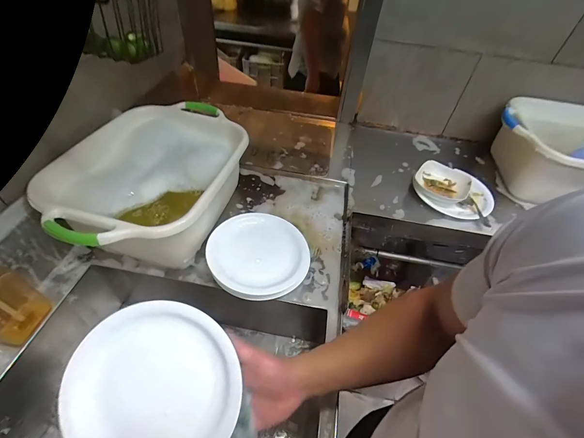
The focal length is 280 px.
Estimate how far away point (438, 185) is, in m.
0.863
